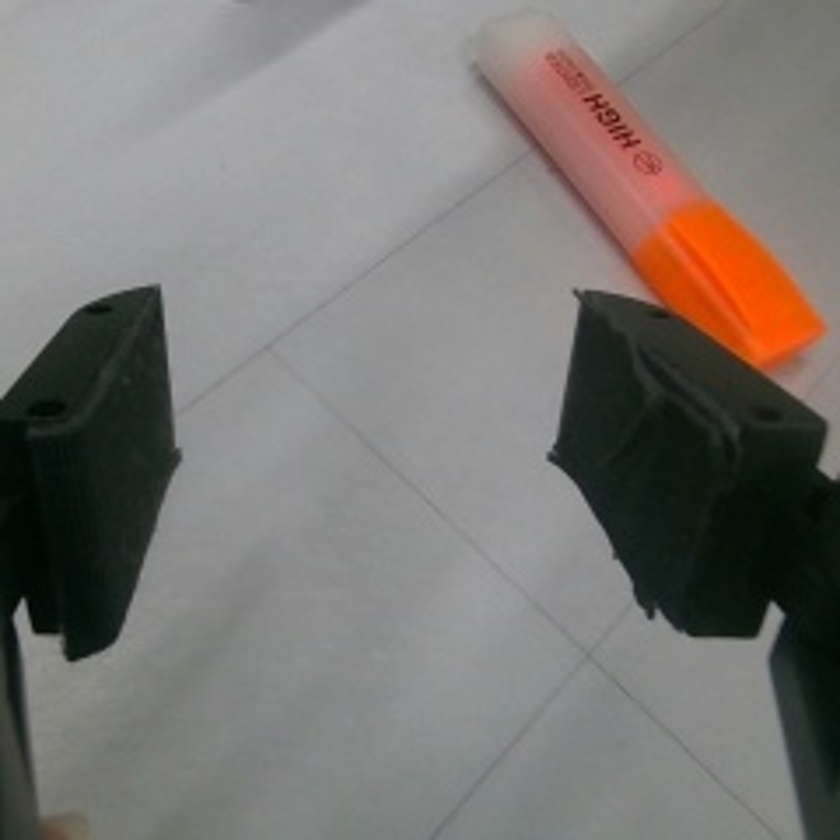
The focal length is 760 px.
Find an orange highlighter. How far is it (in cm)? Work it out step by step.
Position in the image: (701, 260)
Endpoints: (606, 222), (673, 161)
Apparent span = sqrt((673 - 606)^2 + (222 - 161)^2) = 91 px
True span: about 2.2 cm
Distance from the camera = focal length * true span / apparent span = 760 * 2.2 / 91 = 18.4 cm
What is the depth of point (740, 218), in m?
0.198
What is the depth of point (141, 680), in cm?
13.8
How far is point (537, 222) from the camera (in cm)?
19.4
